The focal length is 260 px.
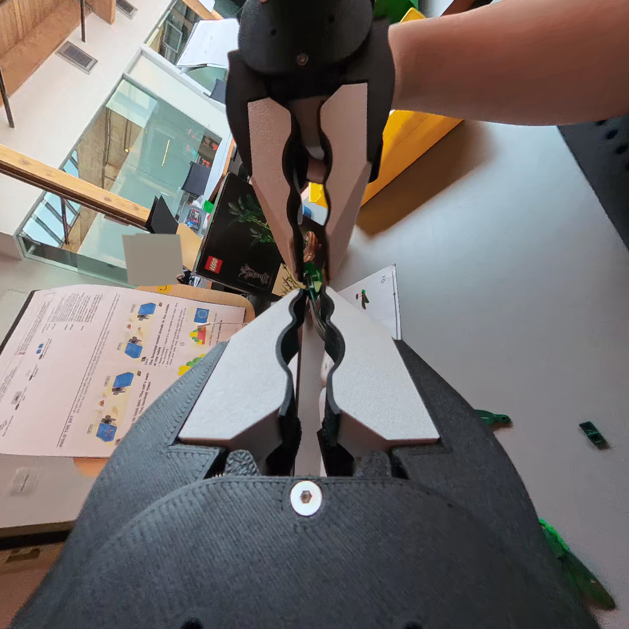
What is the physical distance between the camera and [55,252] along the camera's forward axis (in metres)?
3.558

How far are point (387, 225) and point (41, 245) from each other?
4.739 meters

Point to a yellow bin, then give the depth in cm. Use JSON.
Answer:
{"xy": [408, 146], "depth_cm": 45.0}

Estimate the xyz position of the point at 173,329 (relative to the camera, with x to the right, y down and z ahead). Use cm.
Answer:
(-26.6, 2.8, 49.9)

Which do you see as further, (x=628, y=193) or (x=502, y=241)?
(x=502, y=241)

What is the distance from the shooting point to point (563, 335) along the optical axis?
9.81 inches

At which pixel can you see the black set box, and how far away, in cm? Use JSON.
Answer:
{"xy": [235, 245], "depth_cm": 48.1}

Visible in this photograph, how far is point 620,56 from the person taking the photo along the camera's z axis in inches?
7.11

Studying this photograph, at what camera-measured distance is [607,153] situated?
9.67 inches

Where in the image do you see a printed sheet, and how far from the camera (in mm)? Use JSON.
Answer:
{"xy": [102, 357], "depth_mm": 448}

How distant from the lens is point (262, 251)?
50.9 centimetres

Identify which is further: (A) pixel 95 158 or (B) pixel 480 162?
(A) pixel 95 158

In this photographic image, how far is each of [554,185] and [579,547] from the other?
1.115 feet

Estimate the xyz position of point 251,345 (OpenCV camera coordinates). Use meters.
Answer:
(-0.022, 0.011, 0.094)

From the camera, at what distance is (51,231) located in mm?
3544

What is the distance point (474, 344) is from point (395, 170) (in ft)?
1.166

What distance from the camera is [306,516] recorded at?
0.048 meters

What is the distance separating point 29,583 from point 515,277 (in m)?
7.750

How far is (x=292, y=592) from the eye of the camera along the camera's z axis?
0.040 metres

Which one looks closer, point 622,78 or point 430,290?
point 622,78
